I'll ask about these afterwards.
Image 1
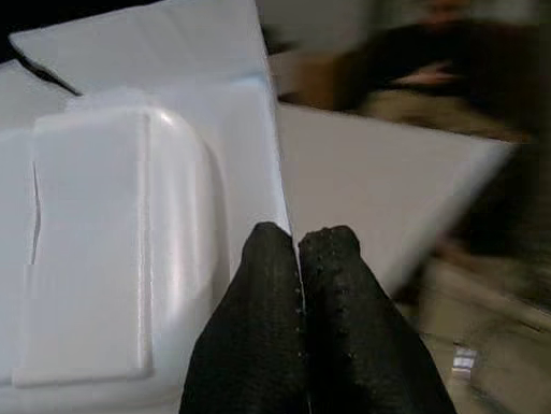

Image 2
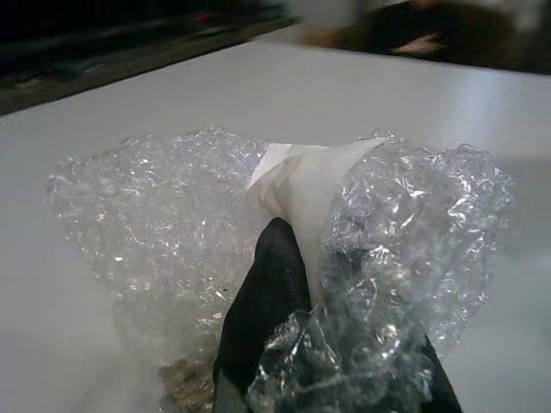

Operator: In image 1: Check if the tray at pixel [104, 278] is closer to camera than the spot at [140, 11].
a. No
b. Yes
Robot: b
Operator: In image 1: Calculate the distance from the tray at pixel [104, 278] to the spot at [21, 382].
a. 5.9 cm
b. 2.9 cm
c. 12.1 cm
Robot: b
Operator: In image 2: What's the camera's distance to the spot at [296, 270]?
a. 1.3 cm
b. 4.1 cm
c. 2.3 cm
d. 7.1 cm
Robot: d
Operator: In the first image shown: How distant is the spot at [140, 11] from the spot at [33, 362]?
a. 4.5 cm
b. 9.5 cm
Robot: b
